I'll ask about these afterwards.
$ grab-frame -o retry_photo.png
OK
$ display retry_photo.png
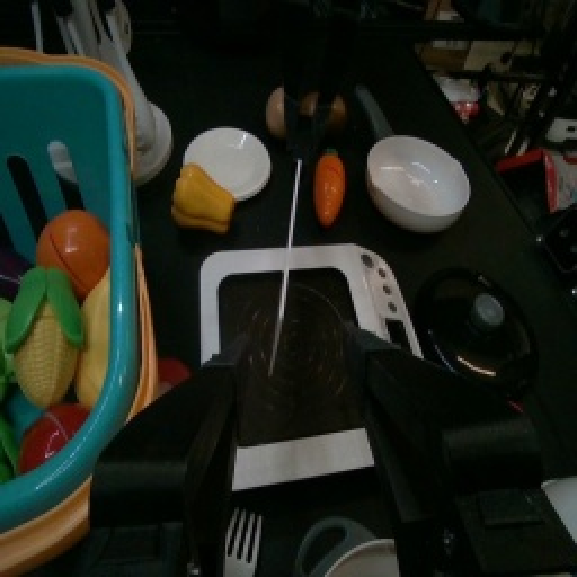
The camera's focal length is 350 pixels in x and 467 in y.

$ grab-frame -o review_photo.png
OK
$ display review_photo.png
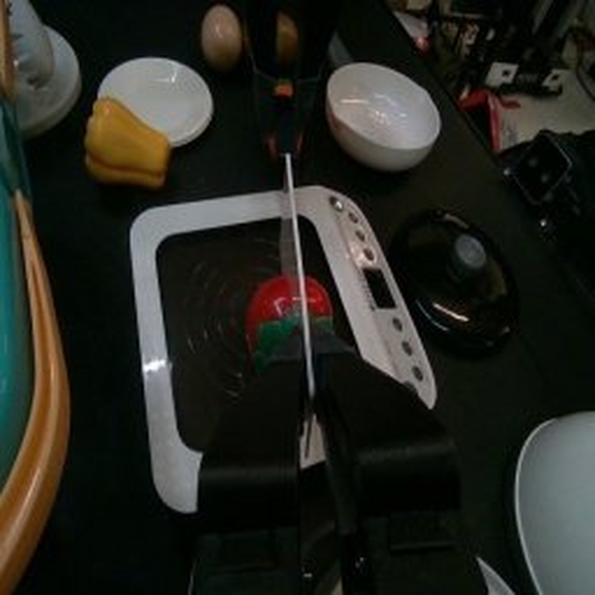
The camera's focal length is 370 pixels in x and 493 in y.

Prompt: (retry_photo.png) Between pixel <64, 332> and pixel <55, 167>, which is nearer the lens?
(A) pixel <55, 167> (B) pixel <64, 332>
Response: B

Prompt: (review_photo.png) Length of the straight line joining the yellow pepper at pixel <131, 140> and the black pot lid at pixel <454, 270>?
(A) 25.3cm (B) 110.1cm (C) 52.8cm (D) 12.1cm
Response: A

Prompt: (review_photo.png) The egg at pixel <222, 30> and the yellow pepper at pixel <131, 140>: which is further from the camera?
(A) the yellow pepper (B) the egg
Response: B

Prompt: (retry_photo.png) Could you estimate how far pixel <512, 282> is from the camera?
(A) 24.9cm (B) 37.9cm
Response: B

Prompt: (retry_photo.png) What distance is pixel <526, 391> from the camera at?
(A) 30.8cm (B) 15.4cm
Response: A

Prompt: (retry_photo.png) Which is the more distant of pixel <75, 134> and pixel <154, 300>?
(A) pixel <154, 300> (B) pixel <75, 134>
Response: A

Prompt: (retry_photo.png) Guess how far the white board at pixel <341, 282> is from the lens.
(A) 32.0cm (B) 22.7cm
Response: A

